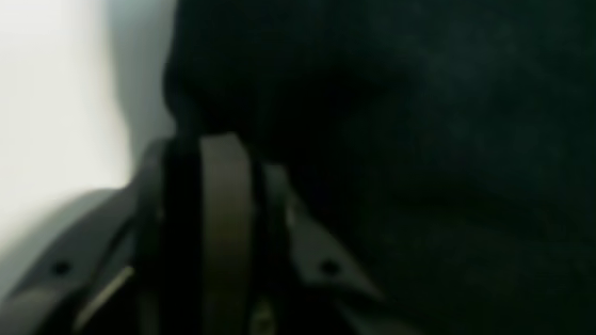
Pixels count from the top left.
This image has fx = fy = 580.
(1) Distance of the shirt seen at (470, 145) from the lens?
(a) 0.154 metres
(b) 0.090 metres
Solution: (a)
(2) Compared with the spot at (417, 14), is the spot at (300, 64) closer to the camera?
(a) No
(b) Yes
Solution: (b)
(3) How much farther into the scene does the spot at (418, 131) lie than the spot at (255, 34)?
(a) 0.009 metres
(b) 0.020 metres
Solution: (b)
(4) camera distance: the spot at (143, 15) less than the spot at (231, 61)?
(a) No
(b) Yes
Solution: (a)
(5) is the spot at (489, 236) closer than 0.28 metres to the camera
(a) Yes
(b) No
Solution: (a)
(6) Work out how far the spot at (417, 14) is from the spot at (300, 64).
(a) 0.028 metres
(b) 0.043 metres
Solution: (b)
